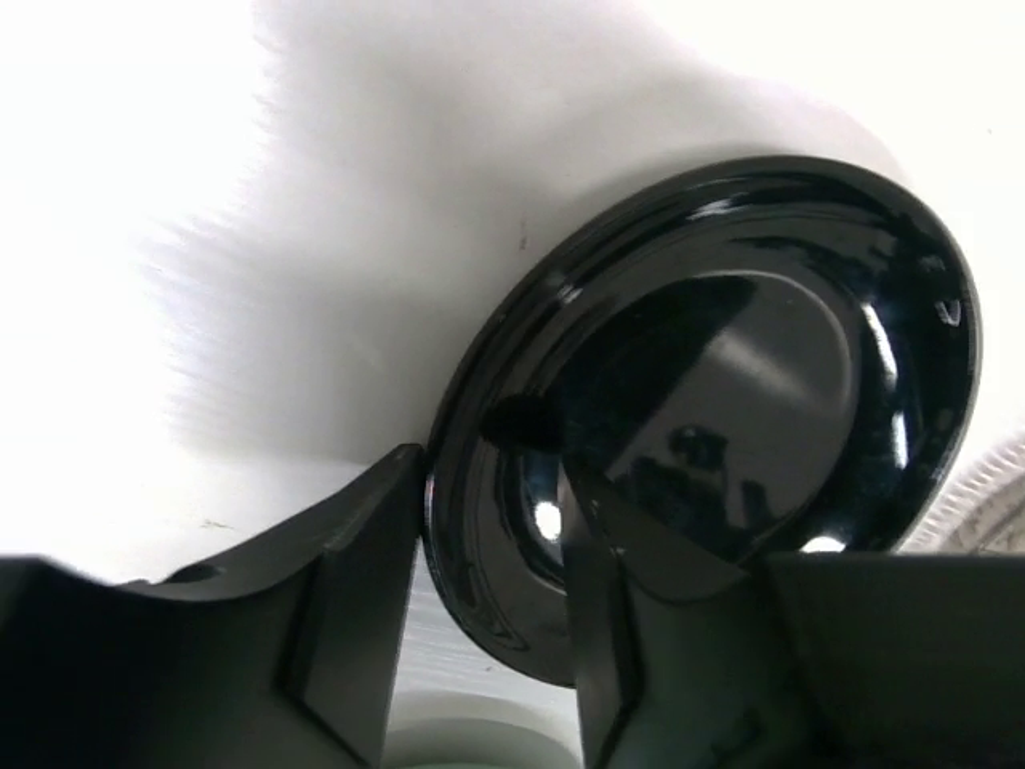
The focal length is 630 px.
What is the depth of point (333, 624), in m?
0.08
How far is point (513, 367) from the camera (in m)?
0.13
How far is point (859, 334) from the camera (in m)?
0.16
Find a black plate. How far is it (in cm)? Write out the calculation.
Position in the image: (748, 340)
Opposite edges: (427, 514), (970, 281)
Size in the image = √((970 − 427)² + (514 − 281)²) = 591 px
Actual size ≈ 14.1 cm
Depth = focal length × actual size / size in the image = 630 × 14.1 / 591 = 15.0 cm
